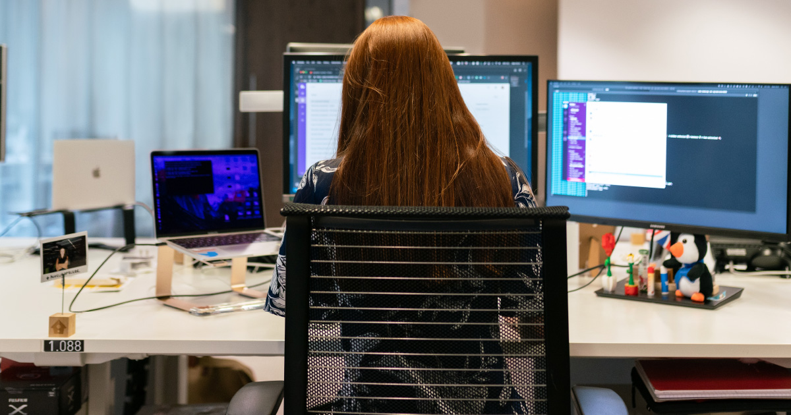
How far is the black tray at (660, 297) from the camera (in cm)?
128.2
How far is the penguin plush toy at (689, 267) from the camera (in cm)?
128.1
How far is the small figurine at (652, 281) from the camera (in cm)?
130.5
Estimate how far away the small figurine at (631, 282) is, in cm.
131.4
